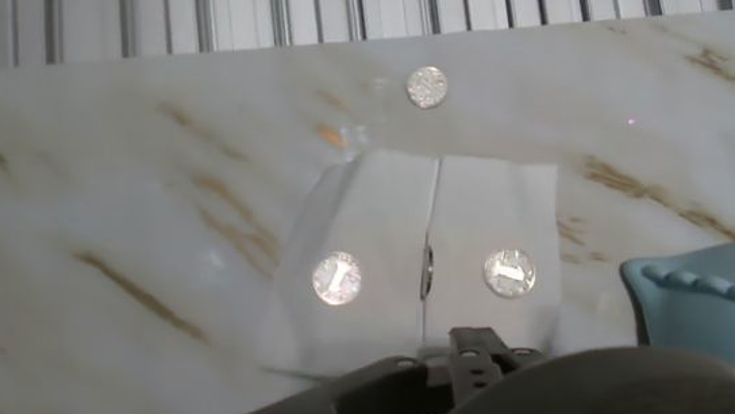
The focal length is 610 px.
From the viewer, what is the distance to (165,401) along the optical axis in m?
0.336

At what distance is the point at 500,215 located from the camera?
0.998 ft

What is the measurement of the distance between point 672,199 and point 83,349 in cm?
34.4

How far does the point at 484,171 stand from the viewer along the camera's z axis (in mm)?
306

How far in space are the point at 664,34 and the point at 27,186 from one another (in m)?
0.385

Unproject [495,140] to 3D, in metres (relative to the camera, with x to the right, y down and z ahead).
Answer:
(0.075, -0.039, 0.360)

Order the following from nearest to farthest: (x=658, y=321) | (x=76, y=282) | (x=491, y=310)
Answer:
(x=491, y=310) < (x=658, y=321) < (x=76, y=282)

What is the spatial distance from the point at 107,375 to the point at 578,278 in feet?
0.881

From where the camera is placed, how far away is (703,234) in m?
0.354

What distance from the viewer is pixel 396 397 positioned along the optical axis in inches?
5.08

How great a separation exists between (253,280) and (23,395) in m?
0.137

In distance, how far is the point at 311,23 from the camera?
0.370 m

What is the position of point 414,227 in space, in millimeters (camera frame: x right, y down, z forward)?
(23, 10, 300)

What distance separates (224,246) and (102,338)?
0.083 m

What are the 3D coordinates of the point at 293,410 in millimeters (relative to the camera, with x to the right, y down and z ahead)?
(-14, 37, 113)

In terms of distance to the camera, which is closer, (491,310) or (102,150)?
(491,310)

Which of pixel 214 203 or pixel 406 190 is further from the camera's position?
pixel 214 203

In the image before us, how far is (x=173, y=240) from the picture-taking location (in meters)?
0.348

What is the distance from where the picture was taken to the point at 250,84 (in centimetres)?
36.2

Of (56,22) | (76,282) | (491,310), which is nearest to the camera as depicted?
(491,310)

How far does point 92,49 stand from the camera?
1.202 feet

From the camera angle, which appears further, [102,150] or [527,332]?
[102,150]

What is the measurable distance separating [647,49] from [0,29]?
388 millimetres
